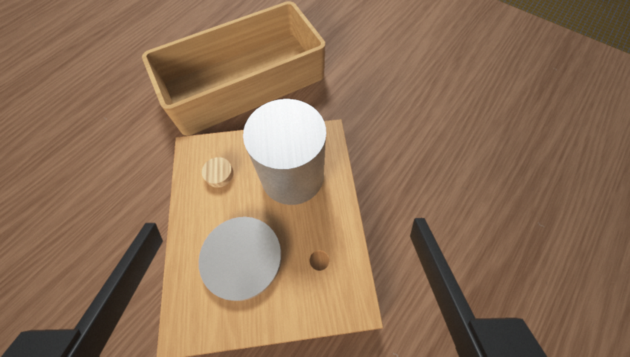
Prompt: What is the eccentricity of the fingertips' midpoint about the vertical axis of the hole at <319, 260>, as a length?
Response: 1.4 cm

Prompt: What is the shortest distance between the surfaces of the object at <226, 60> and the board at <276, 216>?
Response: 1.3 cm

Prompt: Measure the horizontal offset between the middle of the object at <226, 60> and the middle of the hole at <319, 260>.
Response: 19.2 cm

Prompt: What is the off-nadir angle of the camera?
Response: 25°

